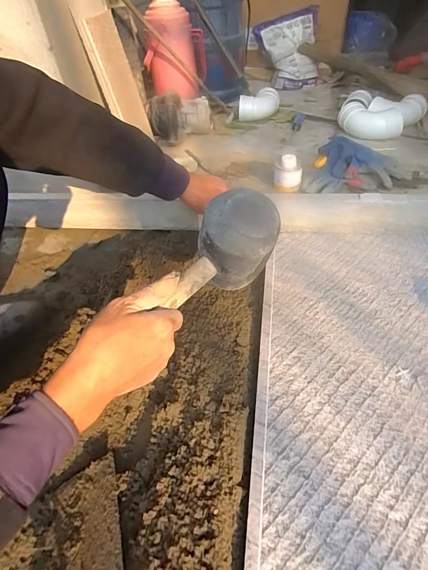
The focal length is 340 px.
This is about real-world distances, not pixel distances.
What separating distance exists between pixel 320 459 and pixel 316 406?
0.189ft

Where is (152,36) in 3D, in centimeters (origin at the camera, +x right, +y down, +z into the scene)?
(-17.6, -72.0, 90.1)

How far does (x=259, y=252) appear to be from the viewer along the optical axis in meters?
0.355

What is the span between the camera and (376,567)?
1.066ft

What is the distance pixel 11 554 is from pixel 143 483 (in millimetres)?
160

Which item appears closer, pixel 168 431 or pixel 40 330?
pixel 168 431

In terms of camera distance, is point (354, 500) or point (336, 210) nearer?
point (354, 500)

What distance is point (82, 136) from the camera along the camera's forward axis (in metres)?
0.383

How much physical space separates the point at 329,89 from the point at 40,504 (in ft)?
4.690

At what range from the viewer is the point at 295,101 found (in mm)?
1169

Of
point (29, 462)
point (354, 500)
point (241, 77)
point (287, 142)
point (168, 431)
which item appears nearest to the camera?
point (29, 462)

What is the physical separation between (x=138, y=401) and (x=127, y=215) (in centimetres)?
35.5

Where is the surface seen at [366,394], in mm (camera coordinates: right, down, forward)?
(186, 127, 424)

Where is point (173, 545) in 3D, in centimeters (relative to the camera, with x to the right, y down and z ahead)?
(-3.7, 24.1, 35.4)

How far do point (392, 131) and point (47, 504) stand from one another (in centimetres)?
105.8

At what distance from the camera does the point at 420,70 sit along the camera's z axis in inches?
48.43

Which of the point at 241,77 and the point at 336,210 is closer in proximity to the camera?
the point at 336,210

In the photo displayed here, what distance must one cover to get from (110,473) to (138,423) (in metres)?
0.072

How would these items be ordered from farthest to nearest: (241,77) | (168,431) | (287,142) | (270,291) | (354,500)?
(241,77) → (287,142) → (270,291) → (168,431) → (354,500)

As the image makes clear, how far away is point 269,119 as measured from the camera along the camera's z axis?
104.9cm

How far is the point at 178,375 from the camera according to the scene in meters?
0.489

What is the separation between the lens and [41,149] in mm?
357

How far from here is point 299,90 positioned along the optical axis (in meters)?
1.248
